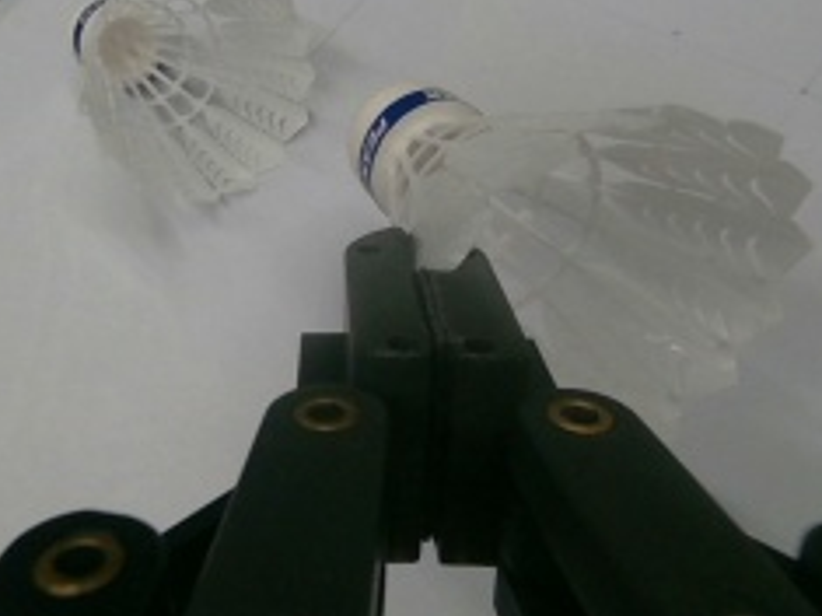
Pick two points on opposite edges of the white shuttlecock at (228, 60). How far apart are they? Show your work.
True size ~ 6.9 cm
Edge pixels: (98, 133), (300, 21)
Size in the image = sqrt((300 - 98)**2 + (133 - 21)**2) = 231 px
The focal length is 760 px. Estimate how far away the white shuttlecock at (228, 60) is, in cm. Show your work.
Depth = focal length * true size / size in the image = 760 * 6.9 / 231 = 22.7 cm
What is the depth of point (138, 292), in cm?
20.6
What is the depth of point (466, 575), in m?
0.16
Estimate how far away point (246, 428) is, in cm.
18.2
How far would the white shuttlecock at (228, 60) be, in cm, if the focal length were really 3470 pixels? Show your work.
Depth = focal length * true size / size in the image = 3470 * 6.9 / 231 = 103.6 cm
